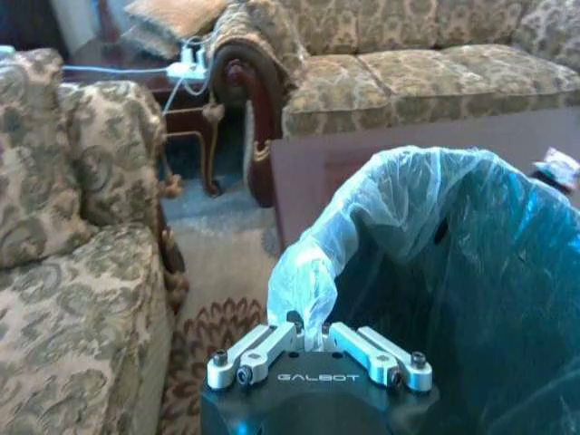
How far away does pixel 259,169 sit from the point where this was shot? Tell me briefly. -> The estimated depth of pixel 259,169 from the camera is 1471 millimeters.
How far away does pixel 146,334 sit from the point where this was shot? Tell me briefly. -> The estimated depth of pixel 146,334 from the camera is 707 millimeters.
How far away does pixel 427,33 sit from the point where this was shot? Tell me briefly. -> The estimated depth of pixel 427,33 from the camera is 1854 millimeters.
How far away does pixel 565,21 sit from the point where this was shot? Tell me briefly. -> The estimated depth of pixel 565,21 from the camera is 1666 millimeters.
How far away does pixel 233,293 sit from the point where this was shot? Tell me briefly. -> The estimated depth of pixel 233,293 from the camera is 1255 millimeters.
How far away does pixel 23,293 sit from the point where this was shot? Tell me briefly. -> The estimated depth of pixel 23,293 from the camera is 673 millimeters.
